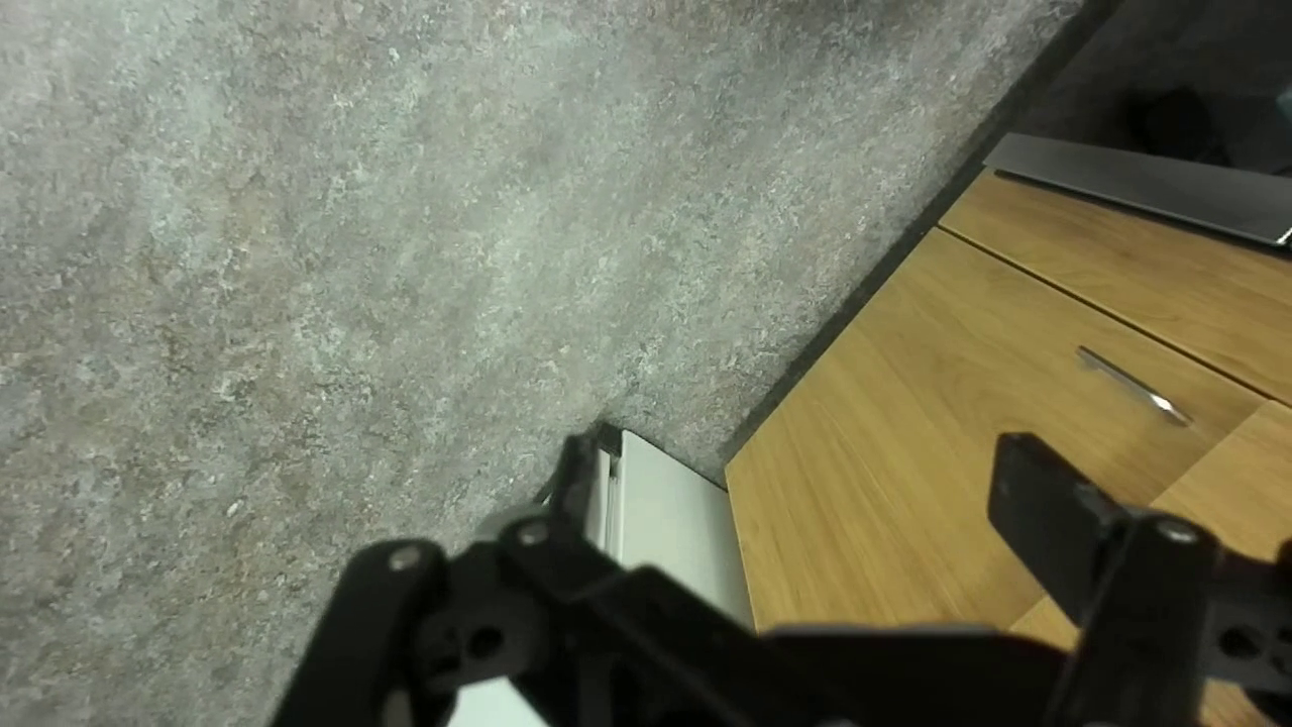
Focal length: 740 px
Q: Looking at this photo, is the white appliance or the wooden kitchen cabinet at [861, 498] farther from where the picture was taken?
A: the white appliance
